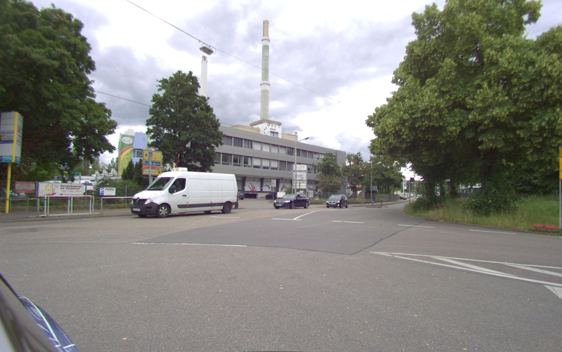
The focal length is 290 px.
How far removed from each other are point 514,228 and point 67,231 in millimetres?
17837

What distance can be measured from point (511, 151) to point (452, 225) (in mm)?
5495

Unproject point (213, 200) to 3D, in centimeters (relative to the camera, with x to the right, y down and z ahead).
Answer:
(-360, 143, 1674)

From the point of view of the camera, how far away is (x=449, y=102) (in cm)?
1541

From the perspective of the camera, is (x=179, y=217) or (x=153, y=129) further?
(x=153, y=129)

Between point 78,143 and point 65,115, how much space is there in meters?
7.22

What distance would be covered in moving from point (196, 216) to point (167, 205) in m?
1.90

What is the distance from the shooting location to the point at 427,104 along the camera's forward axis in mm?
14773

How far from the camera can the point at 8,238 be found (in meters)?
8.01

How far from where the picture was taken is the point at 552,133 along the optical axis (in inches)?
492

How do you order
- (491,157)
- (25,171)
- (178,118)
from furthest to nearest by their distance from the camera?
(178,118)
(25,171)
(491,157)

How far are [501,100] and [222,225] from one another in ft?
44.4

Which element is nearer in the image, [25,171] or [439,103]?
[439,103]

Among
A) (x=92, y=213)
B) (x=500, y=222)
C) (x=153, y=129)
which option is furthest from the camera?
(x=153, y=129)

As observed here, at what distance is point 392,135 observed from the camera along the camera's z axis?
1718 centimetres

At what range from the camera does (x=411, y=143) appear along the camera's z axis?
16.3 meters

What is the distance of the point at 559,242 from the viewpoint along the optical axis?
899 cm

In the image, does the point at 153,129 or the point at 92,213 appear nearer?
the point at 92,213

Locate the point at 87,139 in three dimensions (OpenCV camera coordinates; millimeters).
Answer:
(-11727, -2122, 18068)

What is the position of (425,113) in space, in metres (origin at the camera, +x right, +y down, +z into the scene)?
(7.77, -3.09, 15.21)

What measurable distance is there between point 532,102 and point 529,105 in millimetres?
160

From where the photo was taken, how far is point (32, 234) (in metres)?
8.69

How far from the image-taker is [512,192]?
16.3 metres
